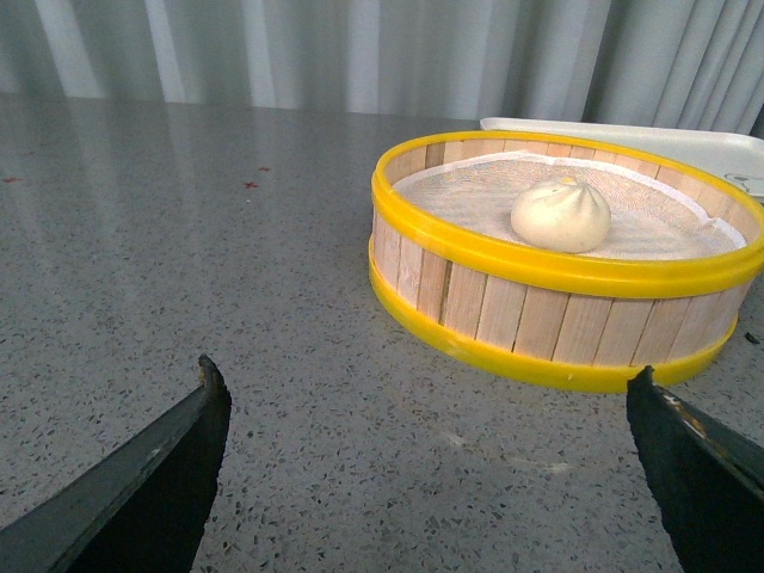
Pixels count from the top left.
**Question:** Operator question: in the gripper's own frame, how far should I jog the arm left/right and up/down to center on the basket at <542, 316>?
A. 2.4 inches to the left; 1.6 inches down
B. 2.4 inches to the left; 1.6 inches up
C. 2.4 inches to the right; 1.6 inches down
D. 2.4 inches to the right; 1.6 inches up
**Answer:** C

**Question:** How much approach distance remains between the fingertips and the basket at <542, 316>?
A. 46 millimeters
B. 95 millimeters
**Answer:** B

